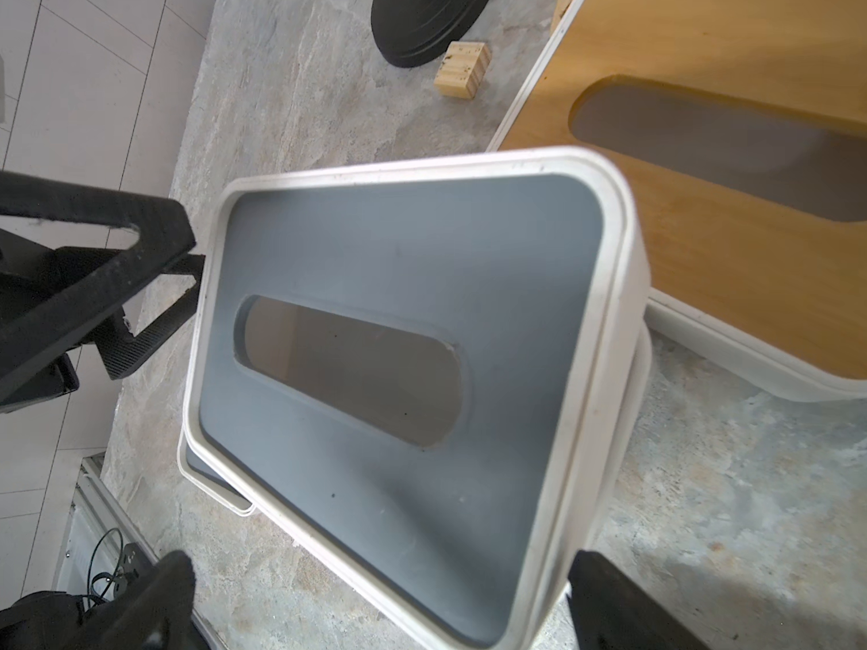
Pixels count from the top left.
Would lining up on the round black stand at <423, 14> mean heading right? Yes
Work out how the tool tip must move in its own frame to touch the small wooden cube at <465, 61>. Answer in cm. 5.9 centimeters to the right, then 13.6 centimeters up, then 27.7 centimeters forward
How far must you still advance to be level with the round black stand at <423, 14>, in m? ~0.327 meters
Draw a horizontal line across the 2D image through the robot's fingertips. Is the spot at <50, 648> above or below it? Below
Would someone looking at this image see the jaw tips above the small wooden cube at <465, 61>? No
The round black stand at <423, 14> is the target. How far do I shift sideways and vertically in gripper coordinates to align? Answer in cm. 3.1 centimeters to the right, then 17.3 centimeters up
